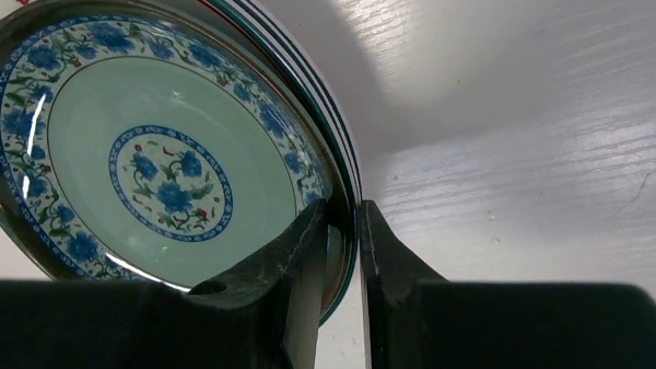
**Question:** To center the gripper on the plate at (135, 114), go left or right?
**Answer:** left

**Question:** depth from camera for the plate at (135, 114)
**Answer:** Close to 160 millimetres.

